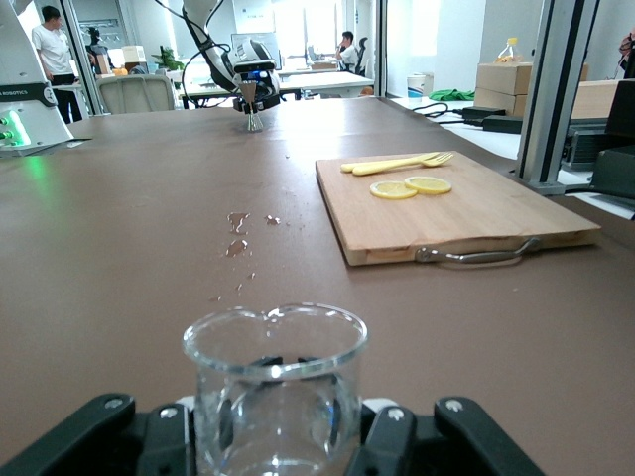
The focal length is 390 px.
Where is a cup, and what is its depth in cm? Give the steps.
Pixel: (279, 404)
Opposite edges: (197, 389), (357, 389)
Size in the image = 357 - 197 = 160 px
Actual size ~ 5.1 cm
Distance = focal length * actual size / size in the image = 390 * 5.1 / 160 = 12.4 cm
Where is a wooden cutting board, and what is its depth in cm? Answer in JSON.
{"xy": [488, 213], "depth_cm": 39.6}
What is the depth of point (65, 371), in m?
0.245
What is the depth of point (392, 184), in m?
0.485
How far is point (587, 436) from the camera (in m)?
0.187
